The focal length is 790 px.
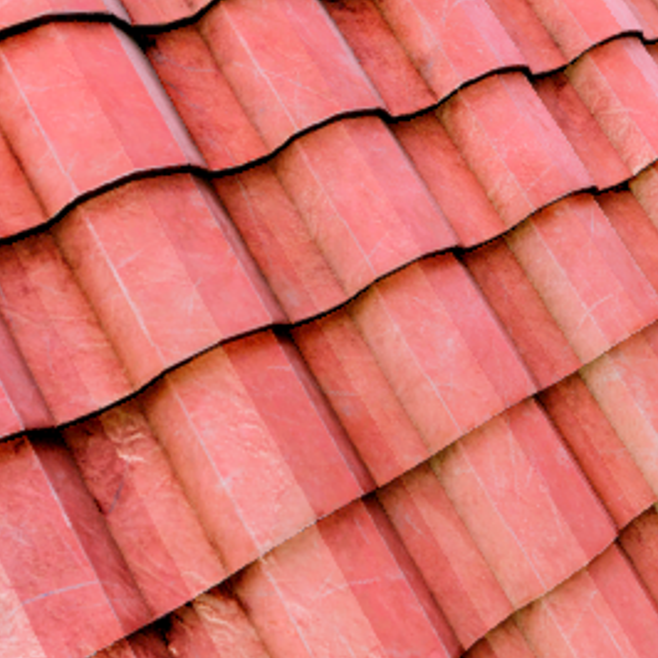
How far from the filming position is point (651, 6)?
2728mm

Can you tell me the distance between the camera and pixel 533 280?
7.19 feet

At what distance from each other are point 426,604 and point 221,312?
0.79 meters

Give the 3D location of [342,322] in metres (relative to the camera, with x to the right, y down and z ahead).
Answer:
(0.04, -0.01, 1.98)

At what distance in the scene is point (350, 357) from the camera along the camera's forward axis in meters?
1.95

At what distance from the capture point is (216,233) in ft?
6.09

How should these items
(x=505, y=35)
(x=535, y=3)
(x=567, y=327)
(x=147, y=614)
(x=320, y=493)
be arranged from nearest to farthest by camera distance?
1. (x=147, y=614)
2. (x=320, y=493)
3. (x=567, y=327)
4. (x=505, y=35)
5. (x=535, y=3)

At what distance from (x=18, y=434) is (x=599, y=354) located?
1447 mm

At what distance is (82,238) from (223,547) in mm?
731

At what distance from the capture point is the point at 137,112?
1.87 meters

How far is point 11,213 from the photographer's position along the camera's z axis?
178cm

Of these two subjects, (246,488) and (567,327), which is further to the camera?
(567,327)

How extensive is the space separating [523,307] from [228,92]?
3.17 feet

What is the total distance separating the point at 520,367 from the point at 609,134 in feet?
3.08

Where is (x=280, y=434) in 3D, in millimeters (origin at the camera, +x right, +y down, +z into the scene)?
(-96, 229, 1733)

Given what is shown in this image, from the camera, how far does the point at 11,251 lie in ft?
5.87

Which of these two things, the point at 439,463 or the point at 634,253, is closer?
the point at 439,463

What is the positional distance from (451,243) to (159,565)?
1038 mm

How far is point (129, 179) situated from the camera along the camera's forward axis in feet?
5.93

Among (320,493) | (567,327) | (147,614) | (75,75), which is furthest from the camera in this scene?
(567,327)

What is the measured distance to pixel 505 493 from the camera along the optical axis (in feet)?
6.18

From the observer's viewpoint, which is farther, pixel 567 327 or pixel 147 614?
pixel 567 327

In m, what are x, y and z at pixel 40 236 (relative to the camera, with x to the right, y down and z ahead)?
(-0.62, -0.20, 1.81)
